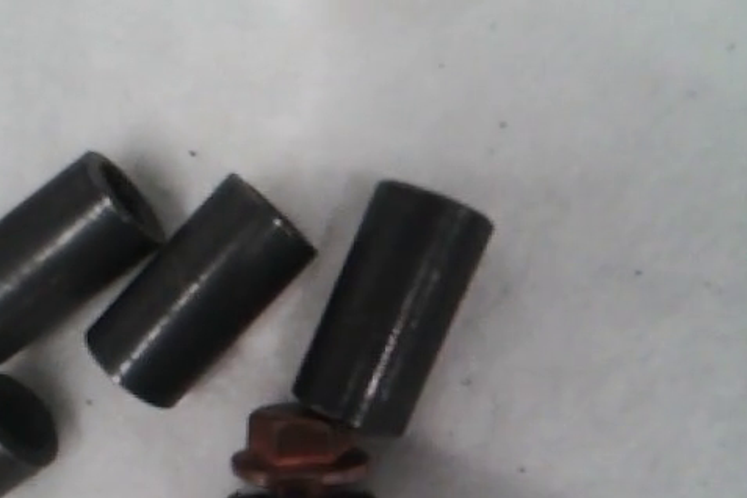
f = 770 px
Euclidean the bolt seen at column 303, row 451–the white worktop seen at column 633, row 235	0.06 meters
